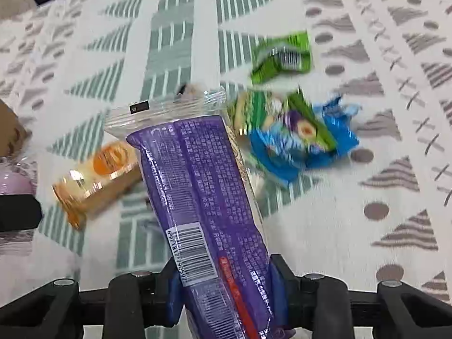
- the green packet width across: 4 cm.
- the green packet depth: 30 cm.
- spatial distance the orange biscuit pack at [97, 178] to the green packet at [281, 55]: 19 cm.
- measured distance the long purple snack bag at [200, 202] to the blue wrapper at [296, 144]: 13 cm.
